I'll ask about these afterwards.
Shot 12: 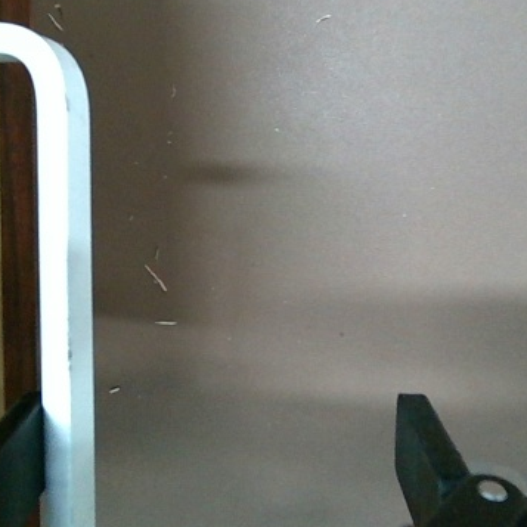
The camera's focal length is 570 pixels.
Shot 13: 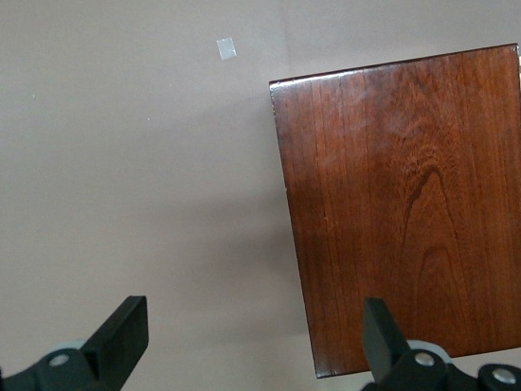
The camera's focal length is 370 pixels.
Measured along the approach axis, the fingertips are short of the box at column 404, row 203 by 22.8 centimeters.
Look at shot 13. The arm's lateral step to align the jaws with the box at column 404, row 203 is 14.4 centimeters to the right.
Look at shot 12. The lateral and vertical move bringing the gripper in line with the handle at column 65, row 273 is 3.5 centimeters to the left and 4.6 centimeters up.
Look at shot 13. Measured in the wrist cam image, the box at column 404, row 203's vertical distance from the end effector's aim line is 0.5 centimeters up.
